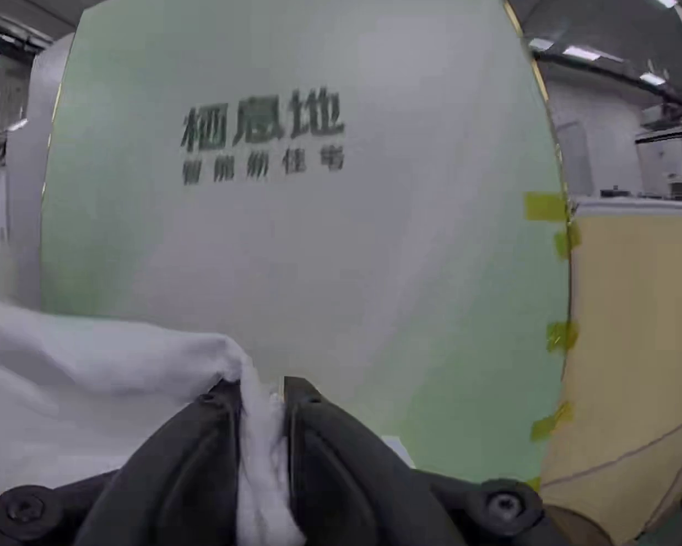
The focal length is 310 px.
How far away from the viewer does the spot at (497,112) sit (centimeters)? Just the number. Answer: 51.1
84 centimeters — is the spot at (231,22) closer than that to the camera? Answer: yes
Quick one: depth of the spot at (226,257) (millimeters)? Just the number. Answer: 518
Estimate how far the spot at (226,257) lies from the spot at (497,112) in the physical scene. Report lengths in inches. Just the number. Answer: 22.7
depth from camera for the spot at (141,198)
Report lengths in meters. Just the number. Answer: 0.515
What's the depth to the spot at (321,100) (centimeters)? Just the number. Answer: 51.3
